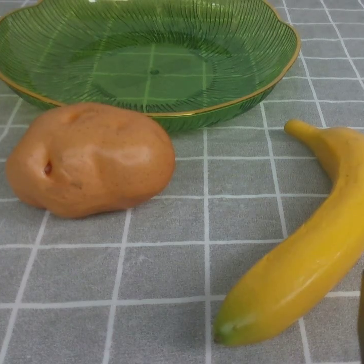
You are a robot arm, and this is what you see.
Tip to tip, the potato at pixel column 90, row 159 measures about 3.7 in.
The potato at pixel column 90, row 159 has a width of 2.5 in.
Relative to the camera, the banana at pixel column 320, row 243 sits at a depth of 8.9 in.
